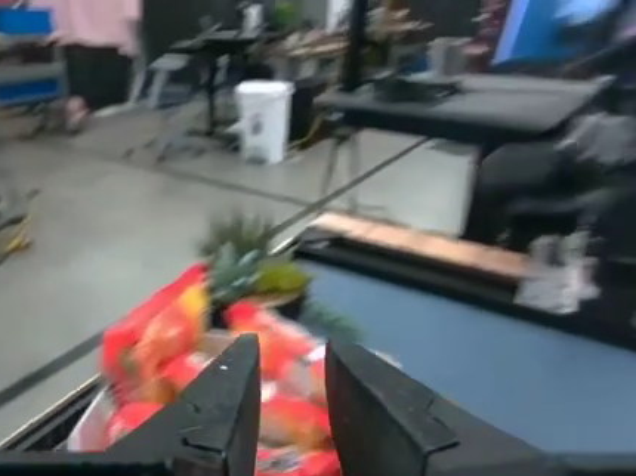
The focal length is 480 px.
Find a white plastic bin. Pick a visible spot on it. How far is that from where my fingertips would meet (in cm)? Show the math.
Where the fingertips would meet: pixel (294, 354), depth: about 11.0 cm
White plastic bin: pixel (264, 96), depth: about 369.8 cm
Ahead = object depth - fingertip depth = 369.8 - 11.0 = 358.8 cm
Right of the fingertips: about 9.8 cm
Down from the fingertips: about -136.4 cm
Total distance = sqrt(ahead^2 + right^2 + down^2) = sqrt(358.8^2 + 9.8^2 + (-136.4)^2) = 384.0 cm
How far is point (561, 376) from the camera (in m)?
0.46
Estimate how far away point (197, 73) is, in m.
4.22
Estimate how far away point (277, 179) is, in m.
3.60
